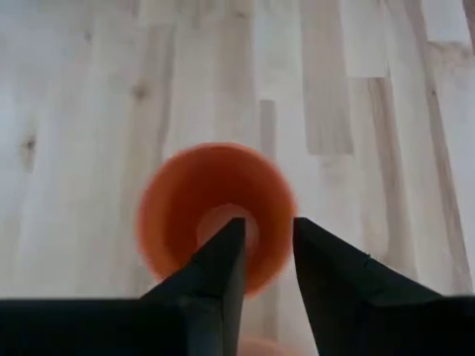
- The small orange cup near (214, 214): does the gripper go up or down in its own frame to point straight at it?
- Down
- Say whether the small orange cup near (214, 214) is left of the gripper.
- Yes
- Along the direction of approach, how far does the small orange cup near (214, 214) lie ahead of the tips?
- Approx. 8.4 centimeters
